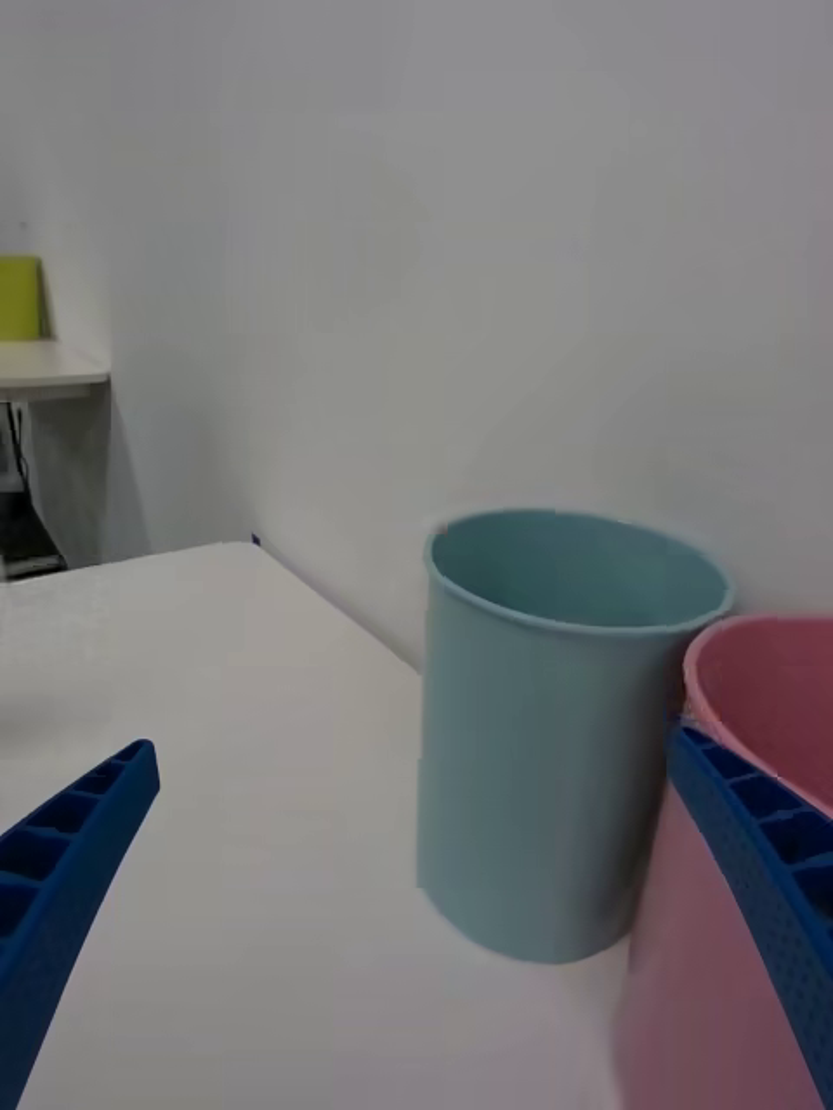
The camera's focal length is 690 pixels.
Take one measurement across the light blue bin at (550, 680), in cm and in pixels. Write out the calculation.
Real span ≈ 26.6 cm
Edges: (465, 934), (597, 517)
Span in pixels = √((597 - 465)² + (934 - 517)²) = 437 px
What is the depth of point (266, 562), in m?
0.888
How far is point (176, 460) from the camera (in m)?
1.219
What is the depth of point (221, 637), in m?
0.708
